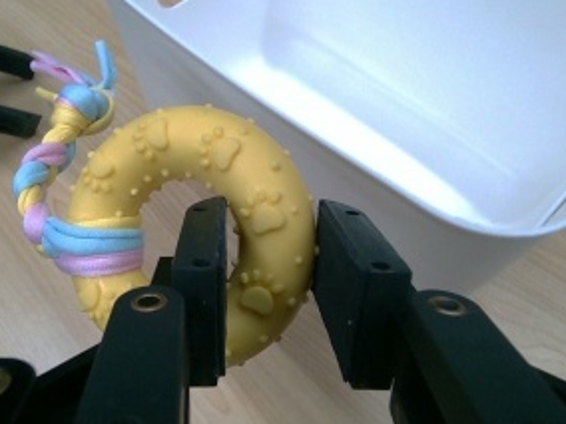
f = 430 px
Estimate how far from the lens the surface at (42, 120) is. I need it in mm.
Roughly 356 millimetres from the viewpoint.
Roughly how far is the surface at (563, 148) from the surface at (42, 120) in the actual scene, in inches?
approx 15.1 inches
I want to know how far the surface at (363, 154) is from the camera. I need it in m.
The depth is 0.331 metres.
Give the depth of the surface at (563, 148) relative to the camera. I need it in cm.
27.7 centimetres, roughly.
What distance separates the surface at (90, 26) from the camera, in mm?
Approximately 415 millimetres.
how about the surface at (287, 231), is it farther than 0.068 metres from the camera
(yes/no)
Yes
